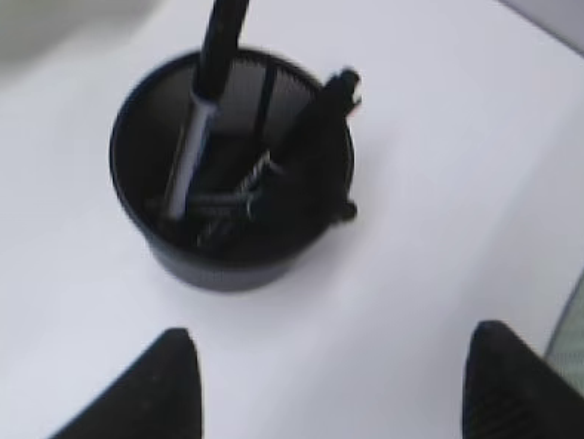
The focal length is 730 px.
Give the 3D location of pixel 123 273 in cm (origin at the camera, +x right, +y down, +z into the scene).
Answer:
(-7.4, 2.4, 33.0)

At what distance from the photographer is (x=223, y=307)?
334 mm

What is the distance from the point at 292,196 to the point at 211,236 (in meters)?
0.04

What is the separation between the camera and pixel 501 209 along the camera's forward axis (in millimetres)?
354

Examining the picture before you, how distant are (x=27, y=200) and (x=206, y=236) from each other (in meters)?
0.09

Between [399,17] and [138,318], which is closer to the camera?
[138,318]

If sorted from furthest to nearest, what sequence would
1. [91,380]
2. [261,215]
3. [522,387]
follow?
[91,380], [261,215], [522,387]

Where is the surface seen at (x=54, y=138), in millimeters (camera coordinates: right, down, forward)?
(-107, -36, 339)

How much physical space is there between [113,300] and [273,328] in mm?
72

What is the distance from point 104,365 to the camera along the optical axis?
32.2 cm

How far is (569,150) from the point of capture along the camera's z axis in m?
0.36

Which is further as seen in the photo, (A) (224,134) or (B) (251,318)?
(B) (251,318)

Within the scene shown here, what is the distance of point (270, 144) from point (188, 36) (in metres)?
0.09

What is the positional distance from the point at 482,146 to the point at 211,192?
144 millimetres

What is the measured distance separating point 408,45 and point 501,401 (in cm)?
29.5

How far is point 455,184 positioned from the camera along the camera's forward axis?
13.98 inches

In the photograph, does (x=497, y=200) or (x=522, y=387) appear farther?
(x=497, y=200)

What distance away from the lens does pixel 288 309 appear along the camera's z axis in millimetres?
336

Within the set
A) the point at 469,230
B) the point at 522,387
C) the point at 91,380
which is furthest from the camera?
the point at 469,230

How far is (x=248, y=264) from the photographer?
0.882 ft

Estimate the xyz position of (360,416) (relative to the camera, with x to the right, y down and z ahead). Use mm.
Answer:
(31, 90, 329)

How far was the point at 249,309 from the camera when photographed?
1.098 ft

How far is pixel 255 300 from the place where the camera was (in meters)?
0.34
